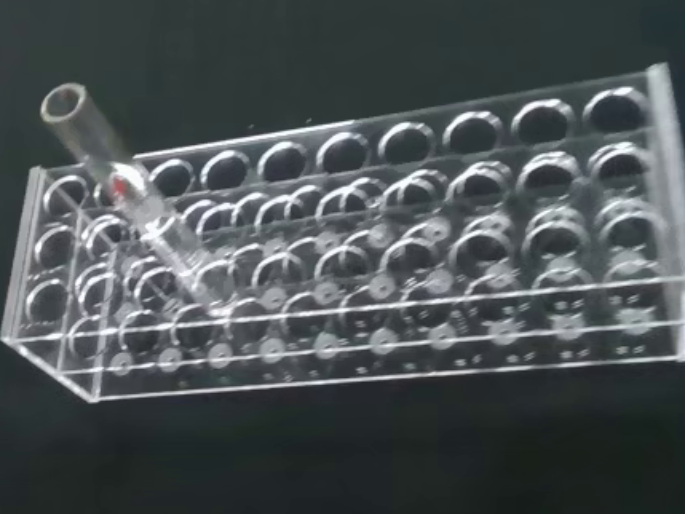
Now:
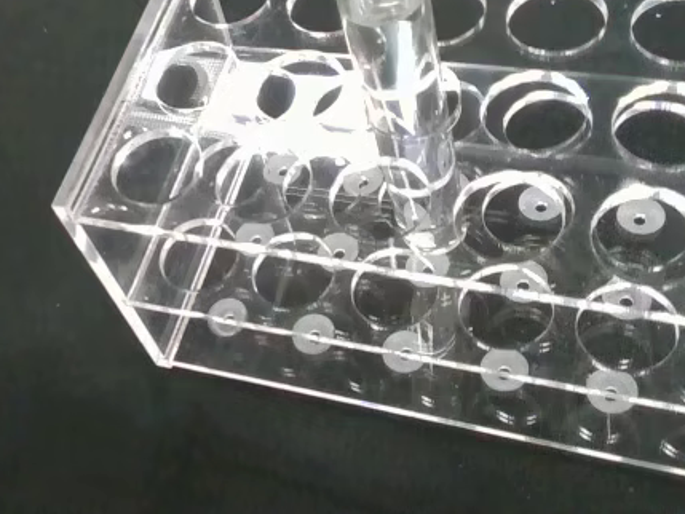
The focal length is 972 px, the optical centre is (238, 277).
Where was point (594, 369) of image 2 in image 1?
[317, 338]
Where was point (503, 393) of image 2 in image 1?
[273, 364]
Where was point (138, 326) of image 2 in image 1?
[71, 385]
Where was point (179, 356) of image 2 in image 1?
[101, 394]
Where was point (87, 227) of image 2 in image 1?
[23, 343]
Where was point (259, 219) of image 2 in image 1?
[122, 304]
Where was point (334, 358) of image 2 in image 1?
[184, 370]
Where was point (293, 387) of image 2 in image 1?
[165, 393]
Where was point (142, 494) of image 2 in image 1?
[98, 477]
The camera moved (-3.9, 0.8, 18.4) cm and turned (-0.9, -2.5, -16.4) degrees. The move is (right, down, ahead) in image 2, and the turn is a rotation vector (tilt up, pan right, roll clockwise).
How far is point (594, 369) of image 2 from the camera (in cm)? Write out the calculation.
Same point in image 1: (317, 338)
Lens distortion: small
Corrected for the turn = (317, 338) rotated by (0.9, 2.5, 16.4) degrees = (341, 349)
Disparity in x = 341 - 594 = -253 px
Pixels from centre = 341 - 238 = 103 px
Depth = (focal length * move right - pixels from centre * move ahead) / disparity = (972 * (-3.9) - 103 * 18.4) / (-253) = (-3790.8 - 1895.2) / (-253) = -5686 / (-253) = 22.5 cm
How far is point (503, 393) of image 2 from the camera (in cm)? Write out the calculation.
Same point in image 1: (273, 364)
Lens distortion: small
Corrected for the turn = (273, 364) rotated by (0.9, 2.5, 16.4) degrees = (291, 361)
Disparity in x = 291 - 503 = -212 px
Pixels from centre = 291 - 238 = 53 px
Depth = (focal length * move right - pixels from centre * move ahead) / disparity = (972 * (-3.9) - 53 * 18.4) / (-212) = (-3790.8 - 975.2) / (-212) = -4766 / (-212) = 22.5 cm
